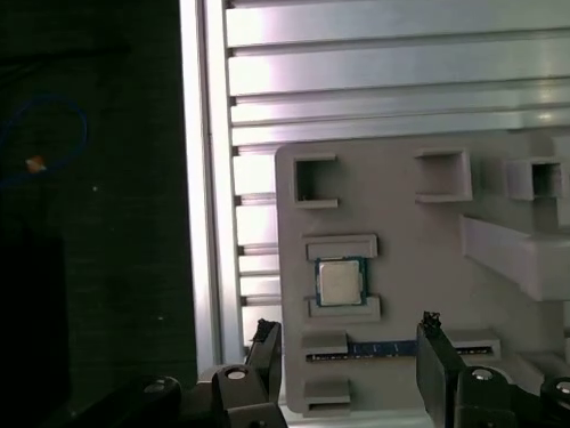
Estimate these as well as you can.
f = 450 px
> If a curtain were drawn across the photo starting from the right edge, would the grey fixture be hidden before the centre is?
yes
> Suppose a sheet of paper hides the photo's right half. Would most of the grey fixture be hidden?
yes
